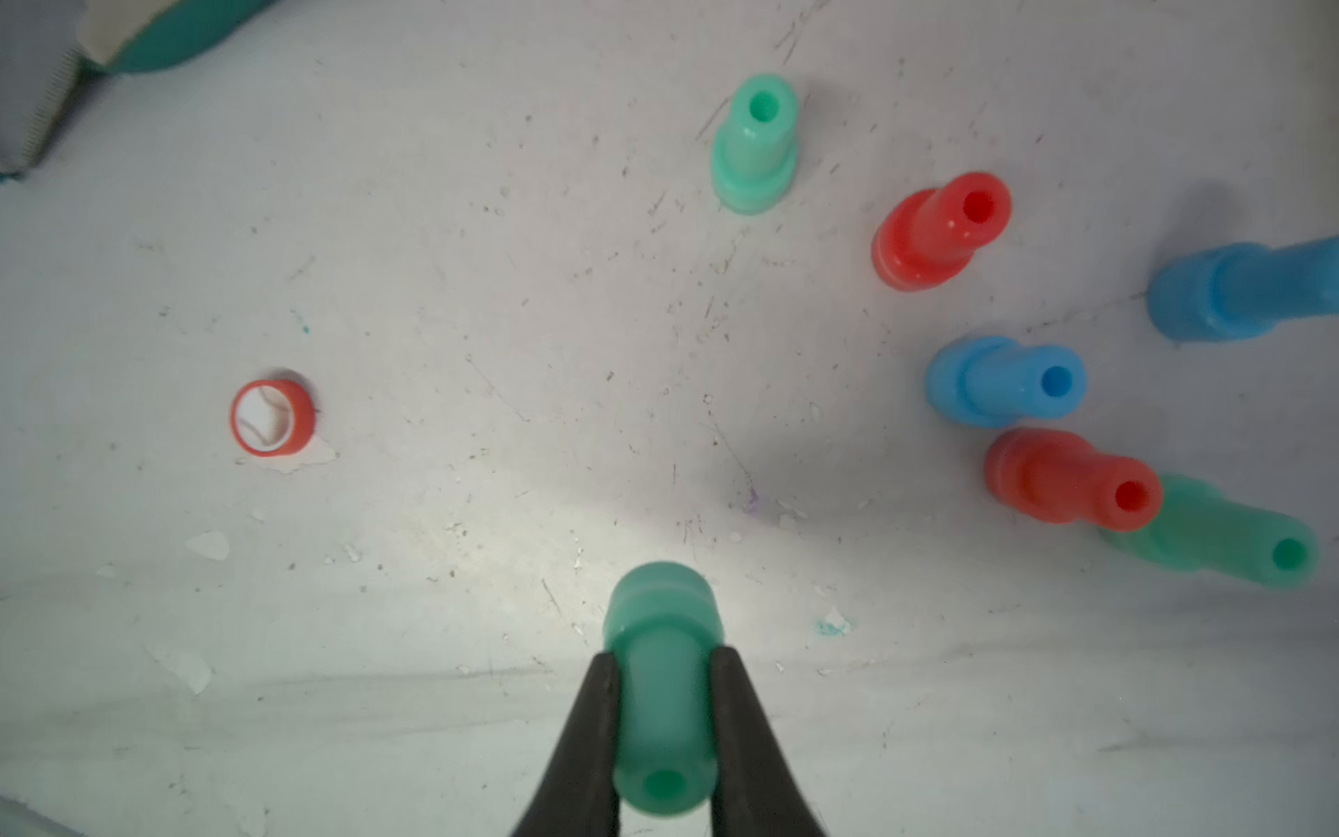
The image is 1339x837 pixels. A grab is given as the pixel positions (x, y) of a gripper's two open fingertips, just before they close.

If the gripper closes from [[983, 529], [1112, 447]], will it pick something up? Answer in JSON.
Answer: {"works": true}

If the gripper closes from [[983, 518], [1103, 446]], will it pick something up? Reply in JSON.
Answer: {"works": true}

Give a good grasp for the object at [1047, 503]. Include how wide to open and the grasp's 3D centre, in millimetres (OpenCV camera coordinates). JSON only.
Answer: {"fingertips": [[952, 517], [1126, 435]], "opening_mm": 56, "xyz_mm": [117, 20, 145]}

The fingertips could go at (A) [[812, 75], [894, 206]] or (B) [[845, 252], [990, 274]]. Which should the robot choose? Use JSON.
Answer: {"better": "B", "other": "finger_hits_object"}

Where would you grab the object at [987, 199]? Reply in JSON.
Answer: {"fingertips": [[876, 174], [956, 318]]}

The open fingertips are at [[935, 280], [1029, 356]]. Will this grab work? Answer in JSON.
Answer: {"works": false, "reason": "blocked"}

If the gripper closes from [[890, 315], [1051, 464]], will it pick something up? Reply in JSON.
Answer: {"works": false, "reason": "blocked"}

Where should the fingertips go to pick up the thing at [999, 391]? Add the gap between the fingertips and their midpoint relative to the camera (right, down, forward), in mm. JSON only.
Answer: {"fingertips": [[867, 373], [1091, 382]], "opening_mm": 67, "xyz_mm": [98, -9, 145]}

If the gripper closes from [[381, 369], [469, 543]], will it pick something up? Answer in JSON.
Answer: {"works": false, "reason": "misses"}

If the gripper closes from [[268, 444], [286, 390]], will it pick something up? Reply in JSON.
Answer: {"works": false, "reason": "too_narrow"}

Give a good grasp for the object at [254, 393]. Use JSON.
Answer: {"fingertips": [[271, 349], [284, 486]]}

